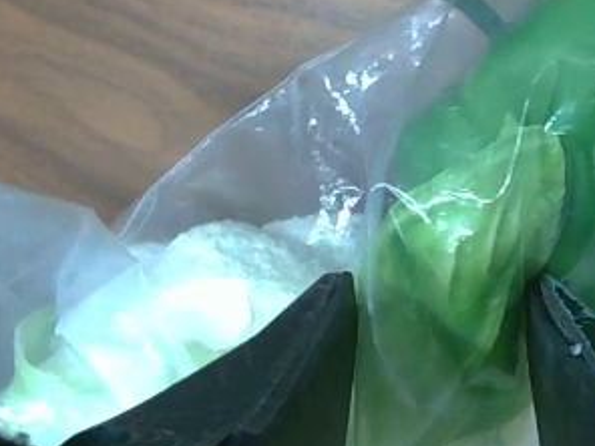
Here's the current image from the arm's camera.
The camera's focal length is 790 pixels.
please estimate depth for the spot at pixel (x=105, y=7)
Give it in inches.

approx. 9.6 inches

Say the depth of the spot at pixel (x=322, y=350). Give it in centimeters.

approx. 10.9 centimeters

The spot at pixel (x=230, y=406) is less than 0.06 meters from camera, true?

no

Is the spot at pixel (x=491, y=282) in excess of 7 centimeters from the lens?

yes

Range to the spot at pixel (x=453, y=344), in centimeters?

approx. 13.6 centimeters

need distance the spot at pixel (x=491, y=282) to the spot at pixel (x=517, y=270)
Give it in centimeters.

approx. 0.5 centimeters

